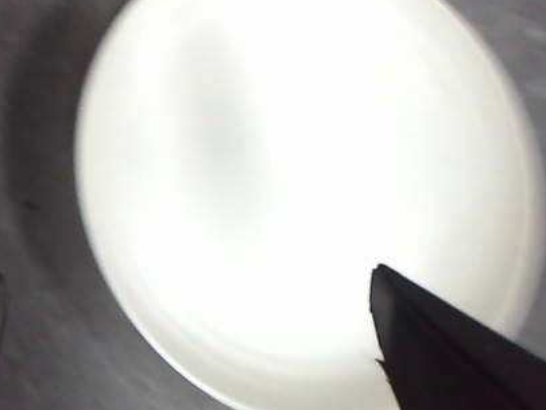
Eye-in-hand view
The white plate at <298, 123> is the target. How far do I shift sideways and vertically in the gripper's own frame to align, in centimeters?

right by 4.9 and down by 2.1

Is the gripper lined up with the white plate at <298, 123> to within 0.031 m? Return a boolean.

False

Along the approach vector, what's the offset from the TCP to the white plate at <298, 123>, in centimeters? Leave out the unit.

16.1

